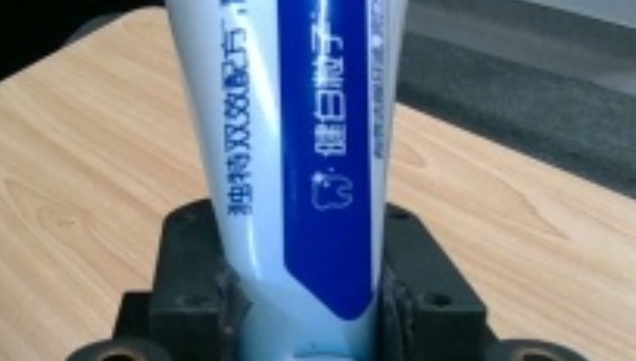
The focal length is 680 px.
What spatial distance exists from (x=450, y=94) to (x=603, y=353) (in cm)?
122.4

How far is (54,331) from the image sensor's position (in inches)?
12.30

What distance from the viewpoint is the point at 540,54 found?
62.19 inches

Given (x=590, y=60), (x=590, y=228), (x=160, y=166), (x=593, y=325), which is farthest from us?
(x=590, y=60)

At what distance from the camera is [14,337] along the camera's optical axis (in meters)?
0.310

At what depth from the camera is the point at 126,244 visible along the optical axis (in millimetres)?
356

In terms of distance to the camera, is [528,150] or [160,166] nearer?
[160,166]

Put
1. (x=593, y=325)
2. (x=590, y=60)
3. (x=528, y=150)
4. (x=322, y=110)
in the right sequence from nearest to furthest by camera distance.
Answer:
(x=322, y=110)
(x=593, y=325)
(x=528, y=150)
(x=590, y=60)

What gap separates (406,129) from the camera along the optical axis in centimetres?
42.1

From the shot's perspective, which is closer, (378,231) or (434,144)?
(378,231)

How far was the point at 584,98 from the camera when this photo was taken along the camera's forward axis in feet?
4.796

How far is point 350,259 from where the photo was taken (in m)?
0.083

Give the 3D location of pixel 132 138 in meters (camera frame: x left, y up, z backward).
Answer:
(0.119, 0.027, -0.424)

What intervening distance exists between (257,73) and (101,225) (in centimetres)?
31.1

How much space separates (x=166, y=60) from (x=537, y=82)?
1.165 m

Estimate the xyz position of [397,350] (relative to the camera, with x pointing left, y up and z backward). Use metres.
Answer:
(-0.009, -0.020, -0.080)

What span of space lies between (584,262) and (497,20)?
1.413m

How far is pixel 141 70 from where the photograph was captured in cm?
48.3

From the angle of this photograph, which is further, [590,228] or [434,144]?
[434,144]

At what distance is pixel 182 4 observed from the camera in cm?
8.1

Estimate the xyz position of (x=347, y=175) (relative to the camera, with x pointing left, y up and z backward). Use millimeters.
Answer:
(-3, 0, -82)

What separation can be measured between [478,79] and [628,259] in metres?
1.221

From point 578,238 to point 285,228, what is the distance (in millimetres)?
303
